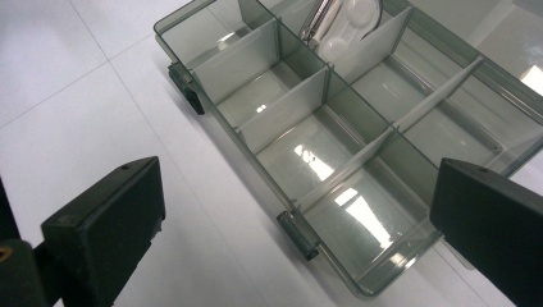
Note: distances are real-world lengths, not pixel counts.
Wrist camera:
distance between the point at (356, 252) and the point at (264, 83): 13 centimetres
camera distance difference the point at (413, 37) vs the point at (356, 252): 4 centimetres
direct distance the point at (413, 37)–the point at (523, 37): 8 centimetres
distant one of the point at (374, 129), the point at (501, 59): the point at (501, 59)
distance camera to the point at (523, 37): 20 centimetres
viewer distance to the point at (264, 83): 20 centimetres
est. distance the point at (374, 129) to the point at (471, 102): 8 centimetres
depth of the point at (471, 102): 18 centimetres
